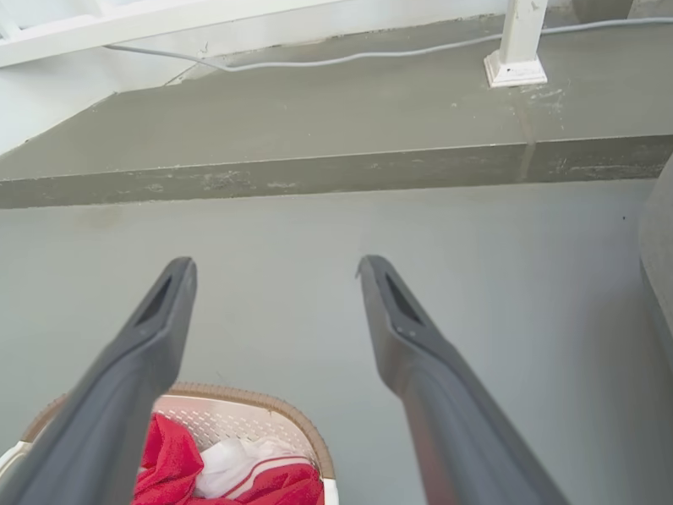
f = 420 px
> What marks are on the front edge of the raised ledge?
It has pale scuffs and scratches.
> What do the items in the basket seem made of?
Fabric
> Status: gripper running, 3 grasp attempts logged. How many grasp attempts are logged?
The status logs 3 grasp attempts.
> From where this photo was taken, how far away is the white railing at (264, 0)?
Maybe 0.537 m.
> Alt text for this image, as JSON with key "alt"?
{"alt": "Gripper fingers over a grey floor, with a basket of red and white cloth below and a raised ledge behind"}
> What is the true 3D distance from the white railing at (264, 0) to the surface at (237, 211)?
About 0.308 m, straight-line.
